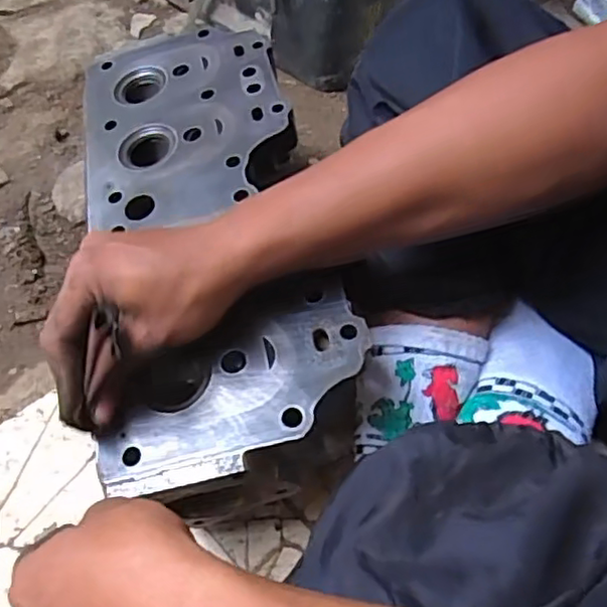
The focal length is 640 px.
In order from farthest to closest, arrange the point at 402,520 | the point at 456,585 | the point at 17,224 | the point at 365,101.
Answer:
the point at 17,224 → the point at 365,101 → the point at 402,520 → the point at 456,585

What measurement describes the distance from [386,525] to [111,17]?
78.3cm

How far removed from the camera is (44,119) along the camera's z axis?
2.216 ft

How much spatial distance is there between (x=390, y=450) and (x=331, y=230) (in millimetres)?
128

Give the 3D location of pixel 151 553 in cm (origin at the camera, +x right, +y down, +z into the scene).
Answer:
(-5.9, 9.4, 24.0)

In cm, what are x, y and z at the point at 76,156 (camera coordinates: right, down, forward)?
(-24.4, -15.7, 63.7)

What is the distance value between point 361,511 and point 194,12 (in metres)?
0.748

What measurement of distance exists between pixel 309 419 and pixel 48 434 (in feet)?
0.755

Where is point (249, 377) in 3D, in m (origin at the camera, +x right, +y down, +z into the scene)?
(-0.035, 0.044, 0.384)

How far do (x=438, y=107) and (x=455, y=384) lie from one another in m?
0.190

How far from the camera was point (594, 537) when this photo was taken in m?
0.345

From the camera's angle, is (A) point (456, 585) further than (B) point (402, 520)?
No

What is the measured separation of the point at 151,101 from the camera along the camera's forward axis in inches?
21.07

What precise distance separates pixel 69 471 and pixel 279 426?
19.6 cm

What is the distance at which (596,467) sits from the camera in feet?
1.223

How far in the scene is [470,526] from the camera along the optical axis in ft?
1.103

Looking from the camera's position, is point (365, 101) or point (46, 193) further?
point (46, 193)

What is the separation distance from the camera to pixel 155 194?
0.473 metres

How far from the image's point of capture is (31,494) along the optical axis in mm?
449

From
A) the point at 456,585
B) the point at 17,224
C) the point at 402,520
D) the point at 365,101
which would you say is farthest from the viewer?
the point at 17,224

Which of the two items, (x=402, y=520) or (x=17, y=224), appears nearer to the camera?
(x=402, y=520)

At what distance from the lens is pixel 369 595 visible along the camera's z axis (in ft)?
0.990

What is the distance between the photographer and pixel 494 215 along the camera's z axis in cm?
38.6
